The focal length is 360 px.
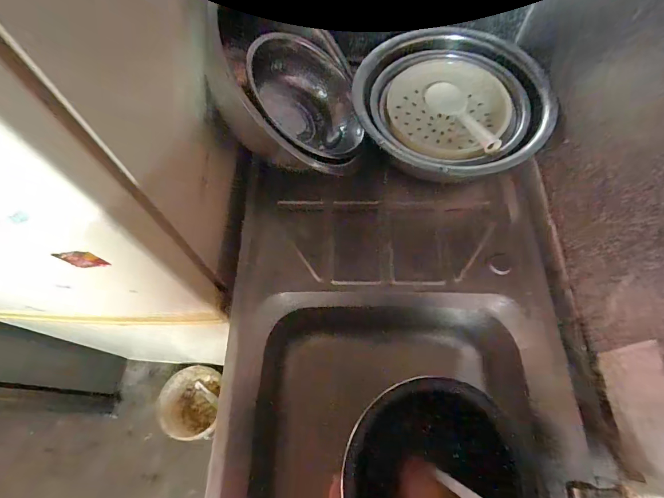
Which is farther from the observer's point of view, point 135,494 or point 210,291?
point 135,494

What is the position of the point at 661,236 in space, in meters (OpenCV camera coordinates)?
(0.370, -0.014, 0.405)

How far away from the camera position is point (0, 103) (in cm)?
23.7

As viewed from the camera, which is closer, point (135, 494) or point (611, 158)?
point (611, 158)

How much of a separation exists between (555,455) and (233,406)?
446mm

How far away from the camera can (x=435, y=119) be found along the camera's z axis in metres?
0.69

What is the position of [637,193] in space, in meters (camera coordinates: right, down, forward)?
(0.372, -0.068, 0.440)

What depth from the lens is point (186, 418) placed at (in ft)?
4.01

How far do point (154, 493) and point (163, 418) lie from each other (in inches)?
9.91

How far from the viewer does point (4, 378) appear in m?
1.07

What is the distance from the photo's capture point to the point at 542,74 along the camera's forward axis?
25.05 inches

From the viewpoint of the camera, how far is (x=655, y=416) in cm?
40.7

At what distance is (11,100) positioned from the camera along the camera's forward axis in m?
0.24

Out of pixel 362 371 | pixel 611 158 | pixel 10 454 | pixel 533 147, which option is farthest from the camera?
pixel 10 454

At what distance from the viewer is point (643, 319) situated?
16.73 inches

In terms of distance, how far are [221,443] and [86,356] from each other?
3.158ft

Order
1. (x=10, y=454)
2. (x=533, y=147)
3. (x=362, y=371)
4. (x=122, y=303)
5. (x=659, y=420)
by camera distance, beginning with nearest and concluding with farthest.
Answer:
(x=659, y=420), (x=533, y=147), (x=362, y=371), (x=122, y=303), (x=10, y=454)

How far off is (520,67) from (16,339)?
4.694ft

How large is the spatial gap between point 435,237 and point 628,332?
0.30m

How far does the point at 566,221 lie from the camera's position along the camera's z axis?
581 mm

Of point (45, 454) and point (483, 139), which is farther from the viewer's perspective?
point (45, 454)

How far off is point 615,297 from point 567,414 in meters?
0.17

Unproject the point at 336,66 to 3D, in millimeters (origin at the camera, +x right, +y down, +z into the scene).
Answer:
(9, -344, 681)
